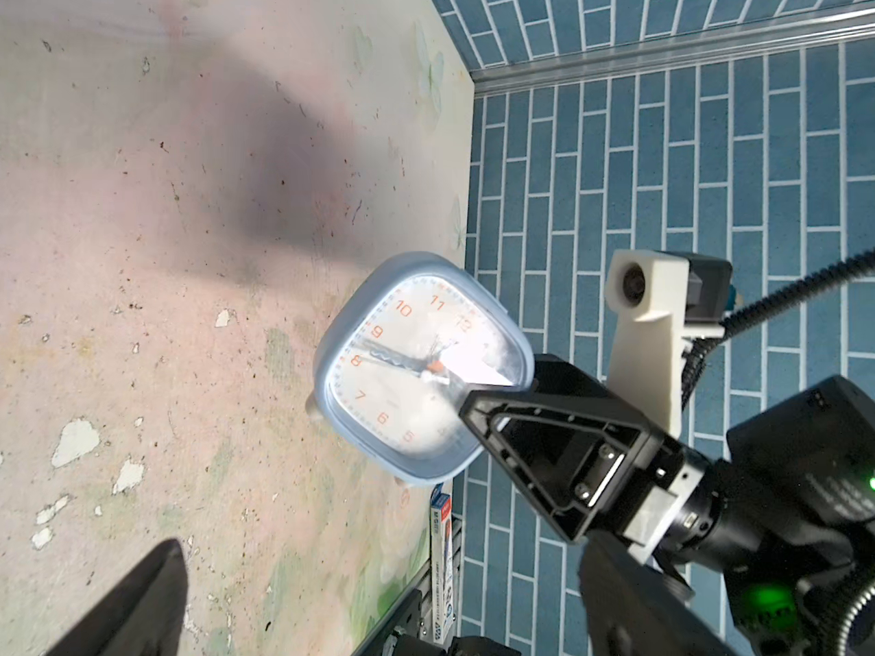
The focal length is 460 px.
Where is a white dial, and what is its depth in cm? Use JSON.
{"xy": [384, 382], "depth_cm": 22.1}
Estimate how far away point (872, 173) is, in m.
0.584
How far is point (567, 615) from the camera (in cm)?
68.8
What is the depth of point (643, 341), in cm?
21.6
